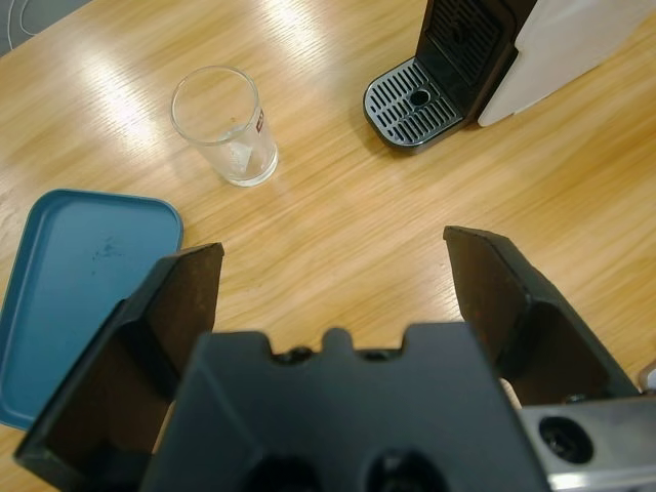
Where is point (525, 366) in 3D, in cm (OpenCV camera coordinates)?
(5.2, 2.7, 8.2)

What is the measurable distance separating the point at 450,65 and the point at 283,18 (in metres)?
0.212

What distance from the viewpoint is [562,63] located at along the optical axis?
0.855 ft

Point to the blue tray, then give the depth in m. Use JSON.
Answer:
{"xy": [73, 286], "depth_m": 0.306}

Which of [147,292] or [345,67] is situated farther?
[345,67]

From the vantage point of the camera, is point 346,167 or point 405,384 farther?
point 346,167

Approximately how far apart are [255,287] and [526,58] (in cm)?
28.9

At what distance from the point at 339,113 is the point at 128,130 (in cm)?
23.3

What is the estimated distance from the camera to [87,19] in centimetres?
36.5

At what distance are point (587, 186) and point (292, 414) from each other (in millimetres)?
376

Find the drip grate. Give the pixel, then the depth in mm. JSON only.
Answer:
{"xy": [411, 103], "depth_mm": 297}

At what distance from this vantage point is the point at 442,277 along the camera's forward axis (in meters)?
0.291

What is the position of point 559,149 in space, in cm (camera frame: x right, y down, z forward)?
(22.8, -11.9, 30.8)

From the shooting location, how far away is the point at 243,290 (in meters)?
0.298

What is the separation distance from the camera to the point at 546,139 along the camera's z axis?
0.310 metres

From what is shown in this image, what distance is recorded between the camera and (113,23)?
0.362 m

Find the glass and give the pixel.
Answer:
(226, 122)

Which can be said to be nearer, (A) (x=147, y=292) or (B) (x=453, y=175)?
(A) (x=147, y=292)

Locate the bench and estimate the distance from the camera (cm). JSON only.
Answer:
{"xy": [350, 227], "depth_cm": 30.4}

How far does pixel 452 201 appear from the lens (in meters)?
0.304

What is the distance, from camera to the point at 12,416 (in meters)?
0.283
